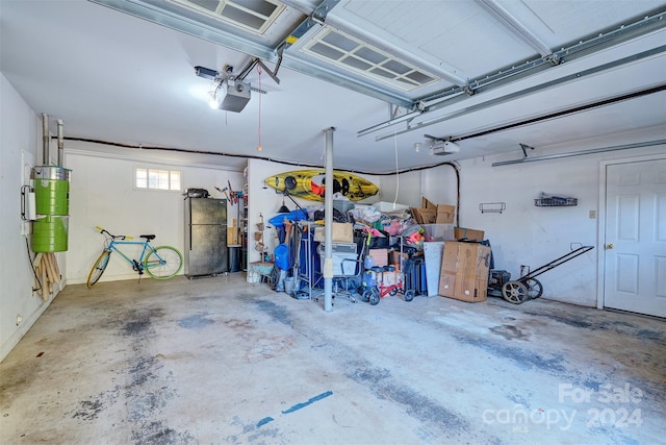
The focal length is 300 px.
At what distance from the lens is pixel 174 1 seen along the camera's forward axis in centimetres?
181

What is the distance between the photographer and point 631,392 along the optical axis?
2.26 meters

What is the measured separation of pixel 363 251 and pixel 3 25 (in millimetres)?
4355

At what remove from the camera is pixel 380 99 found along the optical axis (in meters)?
3.12

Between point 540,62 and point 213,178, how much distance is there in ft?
21.9

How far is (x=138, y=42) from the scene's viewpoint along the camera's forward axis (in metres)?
2.20

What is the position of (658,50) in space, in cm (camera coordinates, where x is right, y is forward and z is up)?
(241, 219, 127)

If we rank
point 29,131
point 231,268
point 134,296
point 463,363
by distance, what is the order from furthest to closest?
point 231,268 > point 134,296 > point 29,131 > point 463,363

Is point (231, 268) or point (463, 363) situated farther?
point (231, 268)

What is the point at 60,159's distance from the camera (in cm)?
416

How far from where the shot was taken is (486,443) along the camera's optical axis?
5.68 feet

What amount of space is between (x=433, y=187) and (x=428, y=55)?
474 centimetres

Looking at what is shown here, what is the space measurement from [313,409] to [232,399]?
0.60 metres

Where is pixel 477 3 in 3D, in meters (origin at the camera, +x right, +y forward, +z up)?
(0.85, 1.74, 1.28)

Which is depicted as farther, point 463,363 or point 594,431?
point 463,363

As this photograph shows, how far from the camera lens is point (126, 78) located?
2.77m

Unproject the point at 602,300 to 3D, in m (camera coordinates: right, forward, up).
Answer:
(4.05, 4.44, -1.17)

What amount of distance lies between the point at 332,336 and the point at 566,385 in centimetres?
209

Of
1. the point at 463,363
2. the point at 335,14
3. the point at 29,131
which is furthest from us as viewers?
the point at 29,131

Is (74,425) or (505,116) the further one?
(505,116)

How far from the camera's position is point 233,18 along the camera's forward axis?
77.7 inches

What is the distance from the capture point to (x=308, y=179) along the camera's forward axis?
21.4 ft

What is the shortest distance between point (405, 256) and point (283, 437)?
3.85 m
